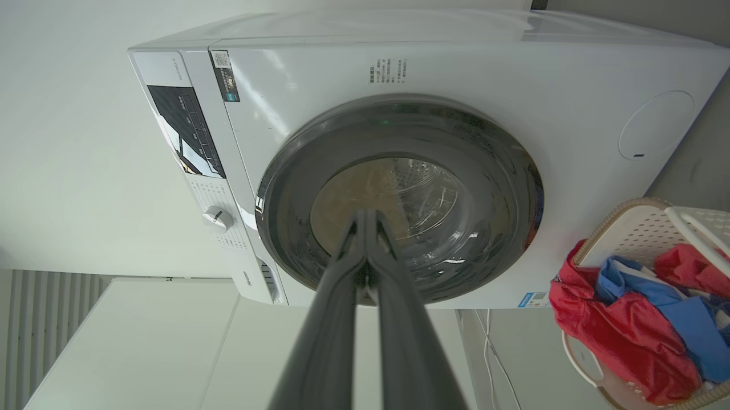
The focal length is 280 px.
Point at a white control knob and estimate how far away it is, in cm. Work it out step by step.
Pixel: (217, 218)
Endpoints: (207, 209), (228, 228)
Size in pixels = √((228 - 207)² + (228 - 209)²) = 28 px
Physical size ≈ 5.2 cm
Depth = focal length · physical size / size in pixels = 280 · 5.2 / 28 = 52.0 cm
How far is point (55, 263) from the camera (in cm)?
172.3
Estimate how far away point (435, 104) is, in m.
0.342
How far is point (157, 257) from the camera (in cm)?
164.1
